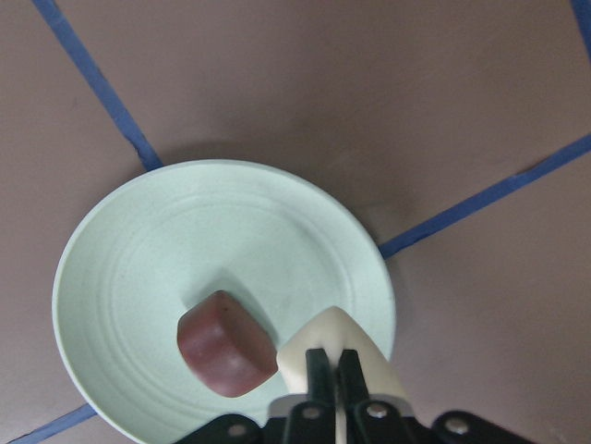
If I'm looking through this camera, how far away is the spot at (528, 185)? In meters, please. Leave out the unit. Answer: 0.248
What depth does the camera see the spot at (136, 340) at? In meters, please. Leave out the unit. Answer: 0.272
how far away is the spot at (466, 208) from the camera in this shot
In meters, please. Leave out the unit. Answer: 0.252
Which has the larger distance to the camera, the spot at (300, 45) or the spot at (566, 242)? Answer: spot at (566, 242)
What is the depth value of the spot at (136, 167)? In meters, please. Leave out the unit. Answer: 0.244
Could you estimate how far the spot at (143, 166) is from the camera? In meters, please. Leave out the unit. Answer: 0.243
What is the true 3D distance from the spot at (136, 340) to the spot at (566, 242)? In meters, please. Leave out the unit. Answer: 0.274
